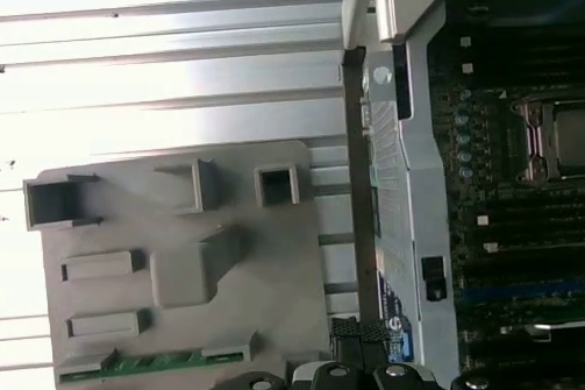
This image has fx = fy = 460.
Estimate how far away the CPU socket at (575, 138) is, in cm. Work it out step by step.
Physical size ≈ 6.8 cm
Edge pixels: (571, 93), (580, 180)
Size in pixels = √((580 - 571)² + (180 - 93)²) = 87 px
Depth = focal length × physical size / size in pixels = 460 × 6.8 / 87 = 36.0 cm
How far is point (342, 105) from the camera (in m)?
0.38
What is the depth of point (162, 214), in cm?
36.3
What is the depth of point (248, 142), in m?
0.38
